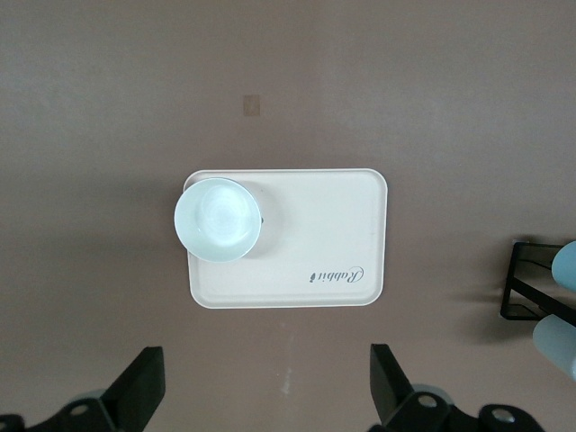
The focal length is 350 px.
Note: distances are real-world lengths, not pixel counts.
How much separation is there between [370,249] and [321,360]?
21.0 cm

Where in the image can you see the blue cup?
[567,266]

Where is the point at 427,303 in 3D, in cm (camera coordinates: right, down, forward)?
(22.7, 14.0, 57.9)

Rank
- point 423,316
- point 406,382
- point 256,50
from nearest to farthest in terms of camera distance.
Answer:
point 406,382, point 256,50, point 423,316

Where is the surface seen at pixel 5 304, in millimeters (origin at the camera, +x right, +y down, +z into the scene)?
(-461, 137, 560)

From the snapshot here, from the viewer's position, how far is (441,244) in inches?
21.98

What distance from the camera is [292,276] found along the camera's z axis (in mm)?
561

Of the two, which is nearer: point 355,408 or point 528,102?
point 528,102

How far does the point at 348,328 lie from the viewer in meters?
0.58

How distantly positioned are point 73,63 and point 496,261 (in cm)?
71.0

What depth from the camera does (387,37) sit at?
1.615ft

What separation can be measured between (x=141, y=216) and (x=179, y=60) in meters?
0.24

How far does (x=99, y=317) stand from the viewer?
0.57 meters

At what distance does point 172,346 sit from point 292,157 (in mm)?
371

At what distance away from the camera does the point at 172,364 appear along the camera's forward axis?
589mm

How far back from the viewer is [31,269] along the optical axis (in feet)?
1.80

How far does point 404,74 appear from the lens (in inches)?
19.80
